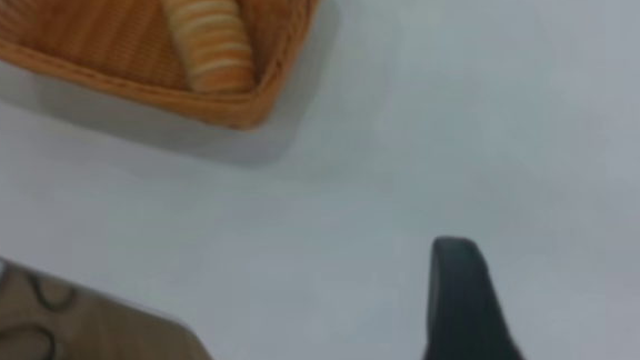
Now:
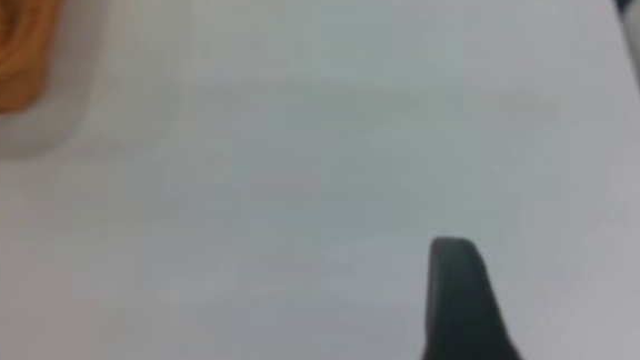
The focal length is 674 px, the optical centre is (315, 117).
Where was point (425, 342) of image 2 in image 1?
on the gripper
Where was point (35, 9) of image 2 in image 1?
[279, 62]
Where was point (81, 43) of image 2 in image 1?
[302, 83]
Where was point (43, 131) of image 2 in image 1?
[261, 149]
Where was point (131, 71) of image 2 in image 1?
[336, 114]
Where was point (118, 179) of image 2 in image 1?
[309, 202]
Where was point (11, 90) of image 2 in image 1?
[248, 118]
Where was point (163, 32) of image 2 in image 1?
[368, 86]
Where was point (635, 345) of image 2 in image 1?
out of view
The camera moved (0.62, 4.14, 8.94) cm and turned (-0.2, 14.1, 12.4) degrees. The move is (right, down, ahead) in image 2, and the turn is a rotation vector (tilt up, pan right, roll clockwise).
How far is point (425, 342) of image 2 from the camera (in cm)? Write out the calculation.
Match in image 1: it moves with the camera, so can't triangulate
Depth by eye: about 9.0 cm
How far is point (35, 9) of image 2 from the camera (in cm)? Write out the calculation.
Match in image 1: (279, 62)
Lens distortion: small
With the camera's turn undone = (279, 62) rotated by (0.2, -14.1, -12.4) degrees = (96, 85)
Disparity in y = 85 - 9 = 76 px
Pixels from centre = 85 - 117 = -32 px
Depth = (focal length * move down - pixels from centre * move ahead) / disparity = (674 * 4.14 - (-32) * 8.94) / 76 = (2790.36 - (-286.08)) / 76 = 3076.44 / 76 = 40.5 cm
